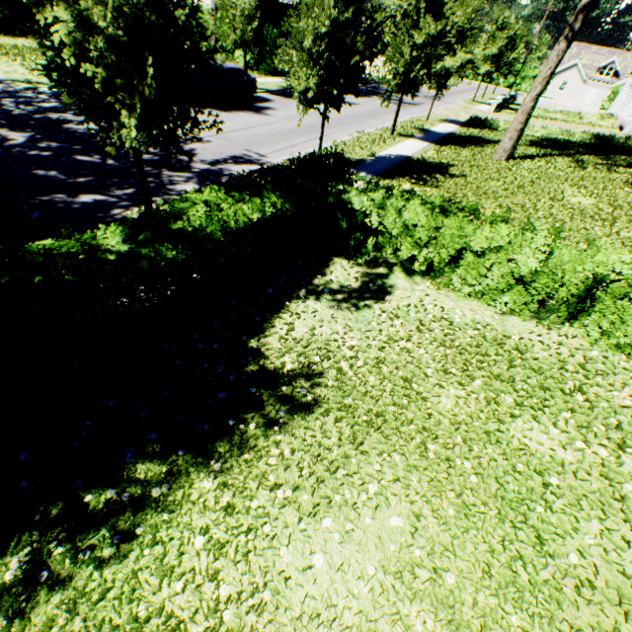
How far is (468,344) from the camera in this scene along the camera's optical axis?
215 inches

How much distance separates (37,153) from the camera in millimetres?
9703

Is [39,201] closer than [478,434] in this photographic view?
No

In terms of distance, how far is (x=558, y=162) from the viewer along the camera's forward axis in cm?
1588

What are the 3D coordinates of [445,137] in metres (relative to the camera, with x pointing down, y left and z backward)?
(-11.01, -8.02, -19.52)

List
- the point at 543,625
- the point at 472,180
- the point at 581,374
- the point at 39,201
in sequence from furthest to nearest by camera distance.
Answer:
the point at 472,180, the point at 39,201, the point at 581,374, the point at 543,625

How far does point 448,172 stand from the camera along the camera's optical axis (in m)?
13.9

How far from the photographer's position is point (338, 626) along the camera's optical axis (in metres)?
2.70

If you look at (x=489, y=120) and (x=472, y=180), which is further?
(x=489, y=120)

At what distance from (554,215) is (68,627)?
13.8 metres

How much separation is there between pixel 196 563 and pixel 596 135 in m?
29.6

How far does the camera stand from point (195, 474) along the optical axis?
3604 millimetres

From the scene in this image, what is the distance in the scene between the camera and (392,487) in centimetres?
361

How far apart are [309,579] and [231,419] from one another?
6.34ft

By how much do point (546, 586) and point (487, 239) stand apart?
4974mm

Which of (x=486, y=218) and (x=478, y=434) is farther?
(x=486, y=218)

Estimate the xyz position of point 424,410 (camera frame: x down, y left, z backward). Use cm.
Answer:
(130, -149, -436)

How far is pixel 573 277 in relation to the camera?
17.5 feet

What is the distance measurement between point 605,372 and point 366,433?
4.17 m

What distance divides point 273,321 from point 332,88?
8479 millimetres

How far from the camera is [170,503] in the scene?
3387 millimetres

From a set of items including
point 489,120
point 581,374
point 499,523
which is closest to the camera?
point 499,523

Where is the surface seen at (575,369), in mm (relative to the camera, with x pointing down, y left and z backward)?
(872, -4201, -5121)
